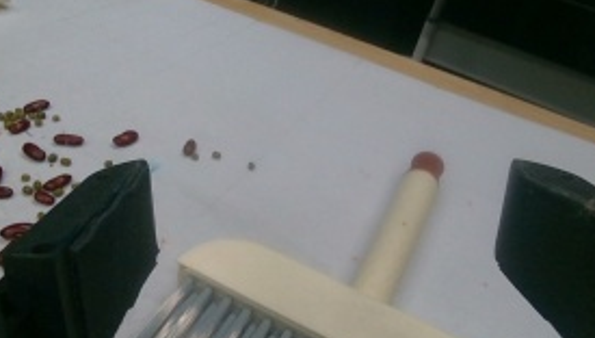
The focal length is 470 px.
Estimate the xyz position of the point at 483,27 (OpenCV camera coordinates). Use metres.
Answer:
(0.625, -0.477, 1.593)

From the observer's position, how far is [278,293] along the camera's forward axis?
0.664 feet

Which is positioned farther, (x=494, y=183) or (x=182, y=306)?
(x=494, y=183)

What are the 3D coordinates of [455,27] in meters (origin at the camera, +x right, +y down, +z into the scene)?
(0.544, -0.489, 1.632)

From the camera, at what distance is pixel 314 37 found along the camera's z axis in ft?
1.770

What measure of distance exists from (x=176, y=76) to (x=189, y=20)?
12.1 centimetres

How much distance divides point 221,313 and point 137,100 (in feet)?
0.635

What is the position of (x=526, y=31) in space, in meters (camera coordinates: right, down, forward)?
(0.746, -0.448, 1.543)

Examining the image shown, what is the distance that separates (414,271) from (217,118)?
17.3 cm

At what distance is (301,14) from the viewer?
1.992 m

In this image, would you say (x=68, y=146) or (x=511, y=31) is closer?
(x=68, y=146)

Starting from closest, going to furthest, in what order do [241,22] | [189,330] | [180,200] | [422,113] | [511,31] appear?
[189,330] < [180,200] < [422,113] < [241,22] < [511,31]

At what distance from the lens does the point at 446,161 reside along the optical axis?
35.8 cm

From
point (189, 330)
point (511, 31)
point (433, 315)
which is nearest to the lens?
point (189, 330)

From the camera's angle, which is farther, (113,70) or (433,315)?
(113,70)

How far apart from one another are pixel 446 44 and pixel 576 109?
19.00 inches

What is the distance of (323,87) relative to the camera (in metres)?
0.410

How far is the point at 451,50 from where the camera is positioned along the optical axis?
5.484 feet

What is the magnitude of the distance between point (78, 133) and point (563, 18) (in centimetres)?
159.5

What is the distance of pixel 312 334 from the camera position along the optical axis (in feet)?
0.626

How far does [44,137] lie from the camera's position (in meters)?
0.282

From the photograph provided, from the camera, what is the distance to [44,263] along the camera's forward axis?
0.206 feet

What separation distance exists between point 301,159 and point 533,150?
0.212 metres
